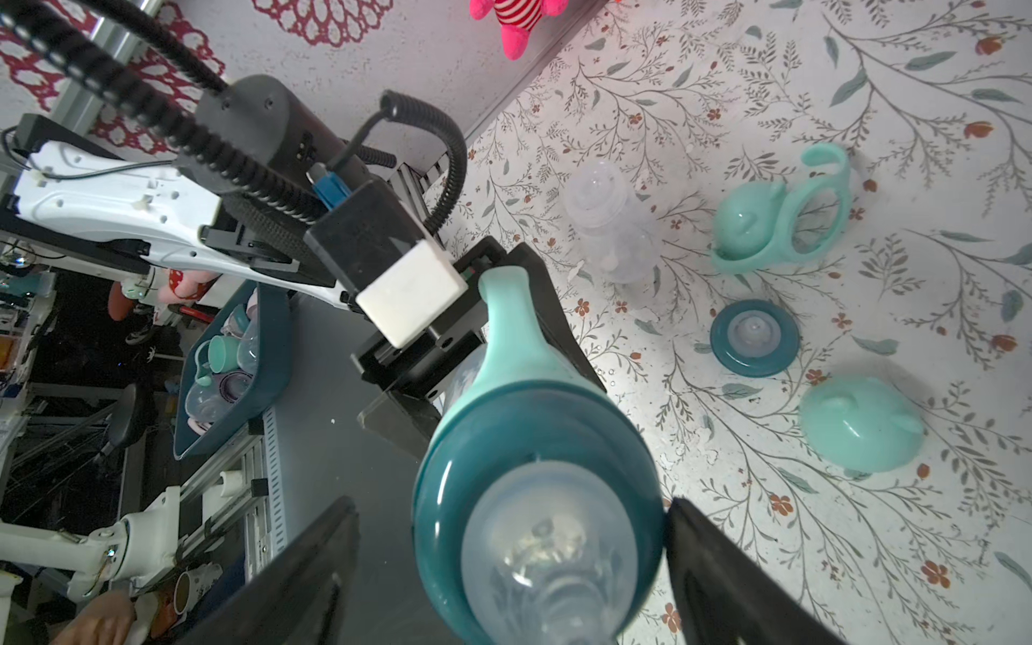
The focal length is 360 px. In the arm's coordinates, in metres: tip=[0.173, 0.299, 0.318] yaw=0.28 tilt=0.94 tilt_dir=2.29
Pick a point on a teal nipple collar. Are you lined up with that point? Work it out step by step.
Teal nipple collar: pixel (536, 447)
Going straight down, the gripper lands at: (514, 521)
Offset right in the image ≈ 0.015 m
Offset up in the image ≈ 0.016 m
Image right, in the arm's axes = (cos(yaw), sin(yaw)) = (cos(0.28), sin(0.28)) = (0.961, 0.276)
Image up, in the arm's axes = (-sin(yaw), cos(yaw)) = (-0.276, 0.961)
Move = offset right * image right + offset up * image up = 0.015 * (0.961, 0.276) + 0.016 * (-0.276, 0.961) = (0.010, 0.020) m
Target = tip + move = (0.173, 0.299) + (0.010, 0.020) = (0.183, 0.319) m
Length of the move = sqrt(0.010^2 + 0.020^2) = 0.022 m
Lined up (within 0.02 m)? 0.022 >= 0.02, so no
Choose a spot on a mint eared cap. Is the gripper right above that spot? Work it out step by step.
Mint eared cap: pixel (860, 424)
Going straight down, the gripper lands at: (514, 521)
Offset right in the image ≈ 0.132 m
Offset up in the image ≈ 0.037 m
Image right, in the arm's axes = (cos(yaw), sin(yaw)) = (cos(0.28), sin(0.28)) = (0.961, 0.276)
Image up, in the arm's axes = (-sin(yaw), cos(yaw)) = (-0.276, 0.961)
Move = offset right * image right + offset up * image up = 0.132 * (0.961, 0.276) + 0.037 * (-0.276, 0.961) = (0.117, 0.072) m
Target = tip + move = (0.173, 0.299) + (0.117, 0.072) = (0.290, 0.371) m
Length of the move = sqrt(0.117^2 + 0.072^2) = 0.137 m
Lined up (within 0.02 m)? 0.137 >= 0.02, so no
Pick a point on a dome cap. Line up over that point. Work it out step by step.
Dome cap: pixel (746, 224)
Going straight down, the gripper lands at: (514, 521)
Offset right in the image ≈ 0.095 m
Offset up in the image ≈ 0.200 m
Image right, in the arm's axes = (cos(yaw), sin(yaw)) = (cos(0.28), sin(0.28)) = (0.961, 0.276)
Image up, in the arm's axes = (-sin(yaw), cos(yaw)) = (-0.276, 0.961)
Move = offset right * image right + offset up * image up = 0.095 * (0.961, 0.276) + 0.200 * (-0.276, 0.961) = (0.036, 0.218) m
Target = tip + move = (0.173, 0.299) + (0.036, 0.218) = (0.209, 0.517) m
Length of the move = sqrt(0.036^2 + 0.218^2) = 0.221 m
Lined up before the move (within 0.02 m)? 0.221 >= 0.02, so no
